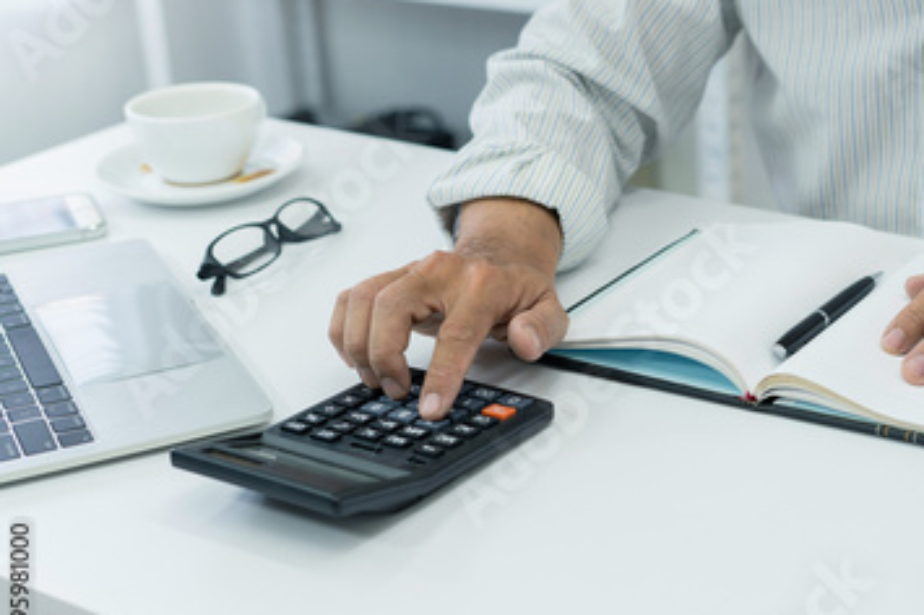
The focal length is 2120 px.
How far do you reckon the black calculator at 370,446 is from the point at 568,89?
1.4 ft
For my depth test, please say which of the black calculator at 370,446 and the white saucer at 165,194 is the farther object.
the white saucer
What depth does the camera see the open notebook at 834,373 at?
3.7 ft
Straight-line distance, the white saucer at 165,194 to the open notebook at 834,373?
1.7 ft
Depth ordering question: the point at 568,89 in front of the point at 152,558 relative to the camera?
no
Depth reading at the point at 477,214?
4.2 ft
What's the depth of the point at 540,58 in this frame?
4.7 ft
